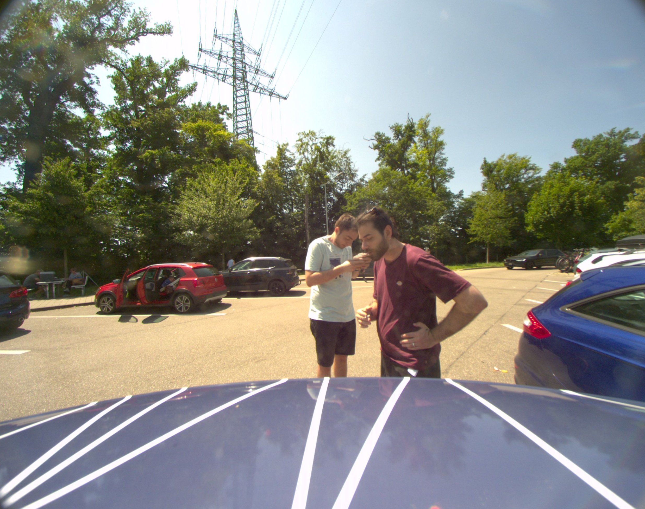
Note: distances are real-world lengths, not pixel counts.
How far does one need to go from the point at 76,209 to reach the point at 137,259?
338 inches

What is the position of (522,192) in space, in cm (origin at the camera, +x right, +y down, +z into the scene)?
(3360, -1041, 3904)

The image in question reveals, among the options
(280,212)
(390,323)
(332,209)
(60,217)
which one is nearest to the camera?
(390,323)

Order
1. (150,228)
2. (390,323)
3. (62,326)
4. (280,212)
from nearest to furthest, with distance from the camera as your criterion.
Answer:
1. (390,323)
2. (62,326)
3. (150,228)
4. (280,212)

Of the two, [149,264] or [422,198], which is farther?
[422,198]

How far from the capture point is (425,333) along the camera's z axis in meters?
1.13

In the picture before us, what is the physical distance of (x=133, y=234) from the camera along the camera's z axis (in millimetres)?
21985

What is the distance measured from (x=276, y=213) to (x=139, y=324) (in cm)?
2030

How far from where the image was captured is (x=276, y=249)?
22.6 meters

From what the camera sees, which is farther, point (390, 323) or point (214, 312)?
point (214, 312)

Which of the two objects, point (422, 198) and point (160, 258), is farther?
point (422, 198)

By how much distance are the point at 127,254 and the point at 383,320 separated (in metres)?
23.7

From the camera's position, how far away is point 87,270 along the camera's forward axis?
61.2 ft

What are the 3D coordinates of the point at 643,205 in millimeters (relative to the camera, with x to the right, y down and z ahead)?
(19890, -3021, 14250)

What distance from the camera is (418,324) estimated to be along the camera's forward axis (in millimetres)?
1119

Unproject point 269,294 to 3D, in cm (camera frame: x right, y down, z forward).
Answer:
(-244, 185, 1103)

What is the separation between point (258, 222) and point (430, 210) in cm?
1959

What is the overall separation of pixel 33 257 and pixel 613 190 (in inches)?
3083

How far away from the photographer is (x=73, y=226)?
12130 mm

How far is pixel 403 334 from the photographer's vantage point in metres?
1.15

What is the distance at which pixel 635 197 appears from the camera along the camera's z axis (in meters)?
14.6

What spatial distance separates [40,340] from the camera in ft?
18.0

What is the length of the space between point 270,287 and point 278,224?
13805 millimetres
